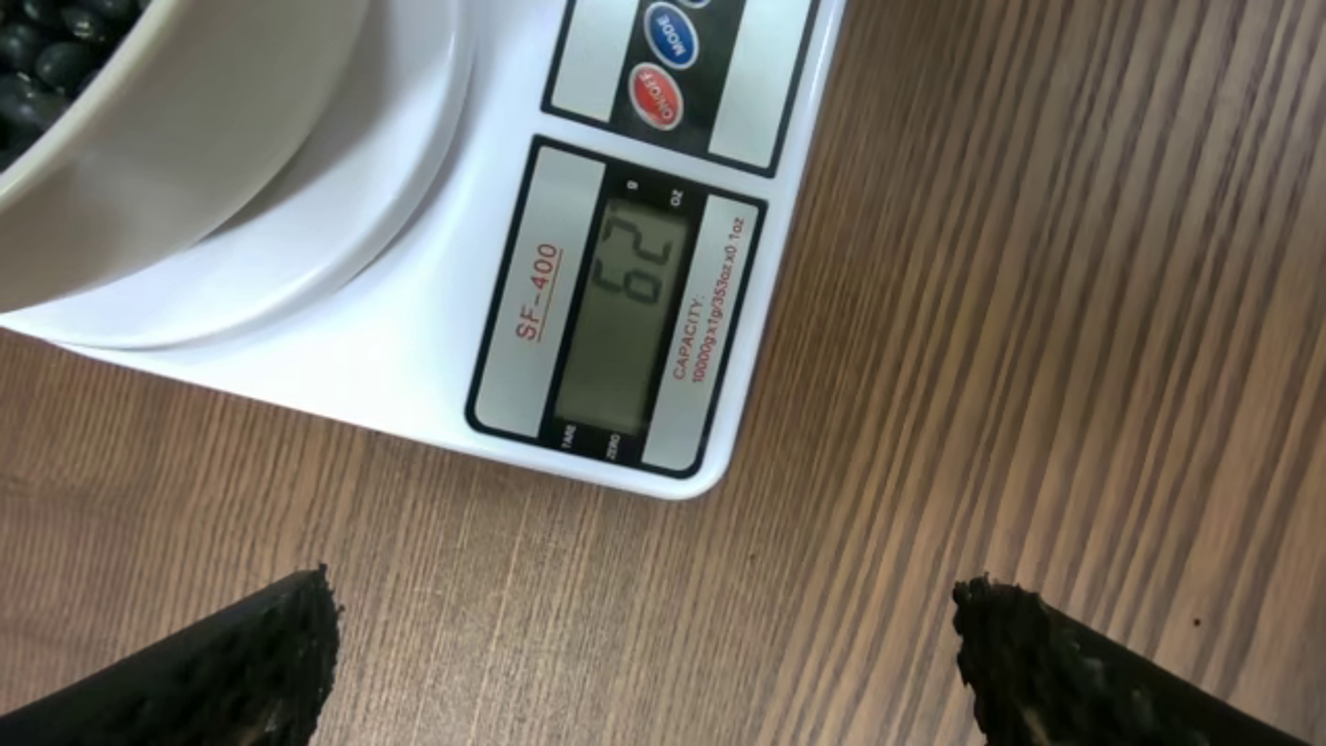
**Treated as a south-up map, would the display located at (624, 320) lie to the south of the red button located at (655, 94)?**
no

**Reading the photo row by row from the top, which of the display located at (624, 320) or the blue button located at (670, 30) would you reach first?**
the blue button

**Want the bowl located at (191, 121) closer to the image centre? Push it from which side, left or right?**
left

